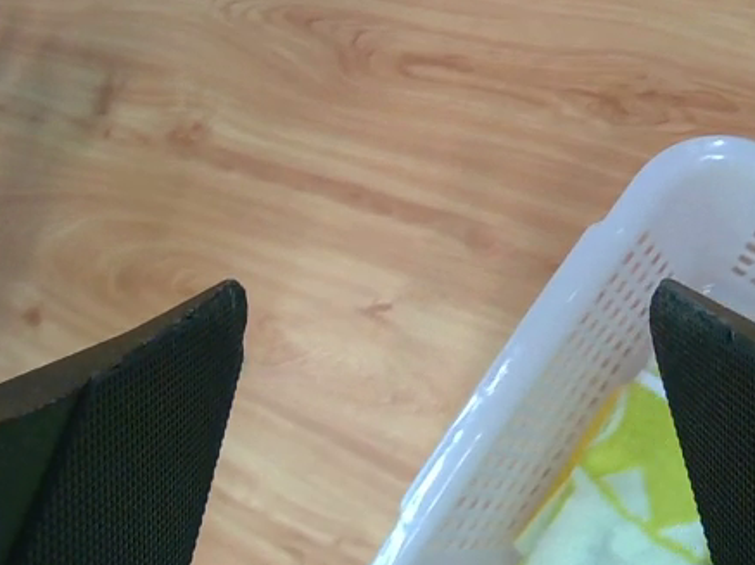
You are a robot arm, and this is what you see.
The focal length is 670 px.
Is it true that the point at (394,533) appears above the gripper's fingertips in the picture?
no
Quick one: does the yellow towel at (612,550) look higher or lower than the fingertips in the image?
lower
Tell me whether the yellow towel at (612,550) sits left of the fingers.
no
